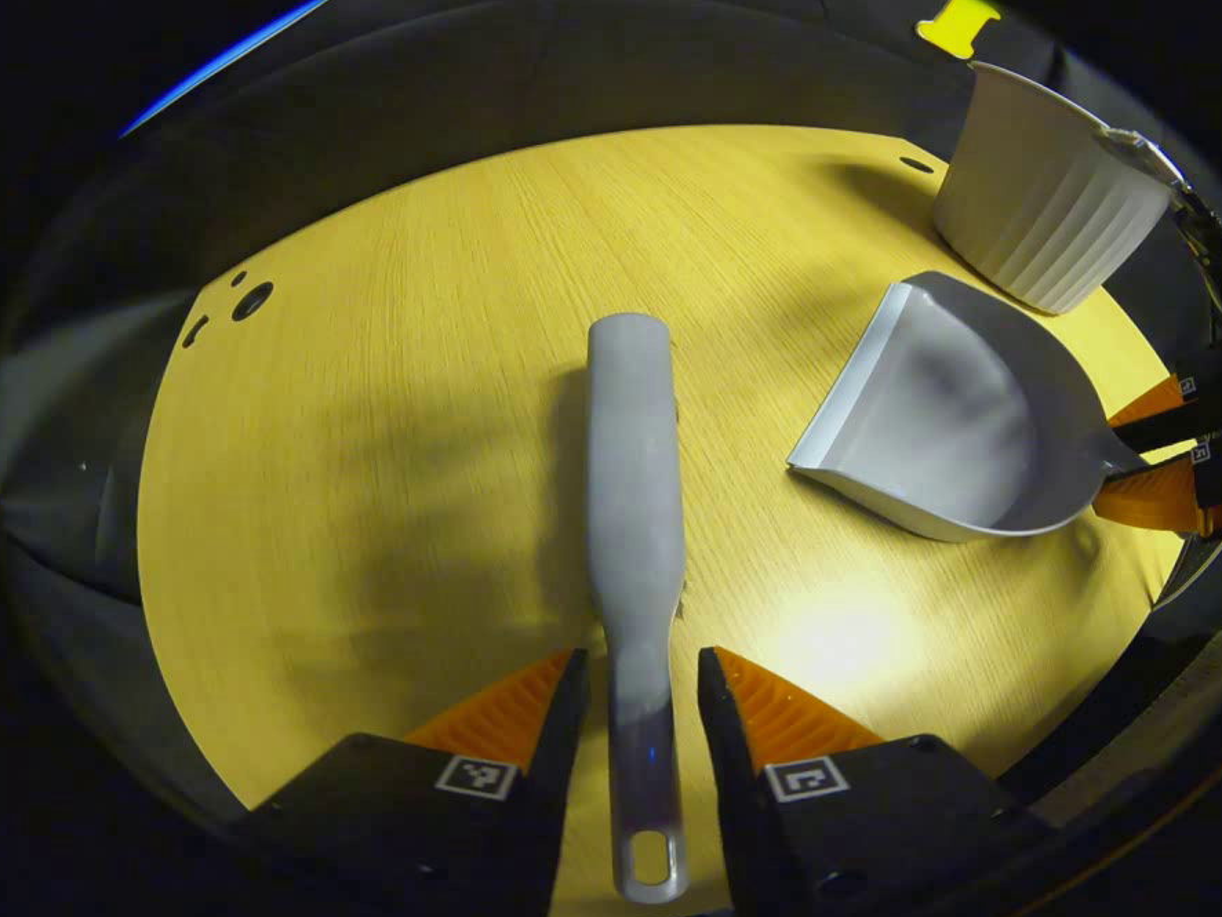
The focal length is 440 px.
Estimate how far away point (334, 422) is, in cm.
20.5
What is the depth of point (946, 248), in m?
0.284
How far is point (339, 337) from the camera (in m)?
0.233
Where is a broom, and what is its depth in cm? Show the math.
Position in the image: (633, 484)
Edges: (598, 609), (678, 608)
Span in pixels = √((678 - 598)² + (609 - 608)²) = 80 px
True span ≈ 2.6 cm
Distance from the camera = focal length · true span / span in pixels = 440 · 2.6 / 80 = 14.3 cm
